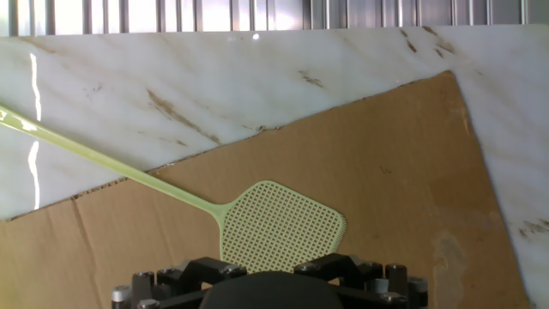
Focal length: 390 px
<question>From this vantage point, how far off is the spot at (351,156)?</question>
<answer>42.3cm</answer>
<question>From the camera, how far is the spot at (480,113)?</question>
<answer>42.9cm</answer>
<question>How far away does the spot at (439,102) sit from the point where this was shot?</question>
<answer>42.6cm</answer>
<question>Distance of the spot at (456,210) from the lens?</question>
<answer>42.2cm</answer>
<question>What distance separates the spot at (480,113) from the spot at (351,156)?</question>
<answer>15.1cm</answer>
